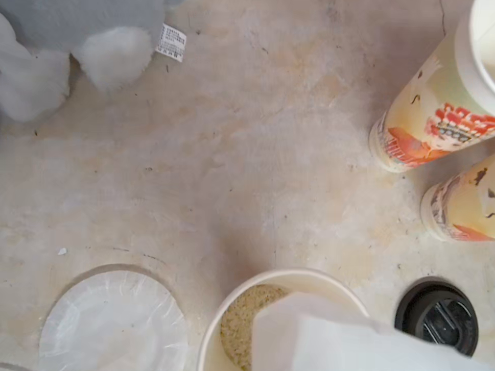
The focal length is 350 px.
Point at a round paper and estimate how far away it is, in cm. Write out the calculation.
Pixel: (115, 332)
Edge pixels: (39, 347), (187, 347)
Span in pixels = 187 - 39 = 148 px
Physical span ~ 12.1 cm
Distance = focal length * physical span / span in pixels = 350 * 12.1 / 148 = 28.6 cm
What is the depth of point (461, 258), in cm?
37.4
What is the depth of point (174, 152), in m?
0.328
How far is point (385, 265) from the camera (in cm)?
35.6
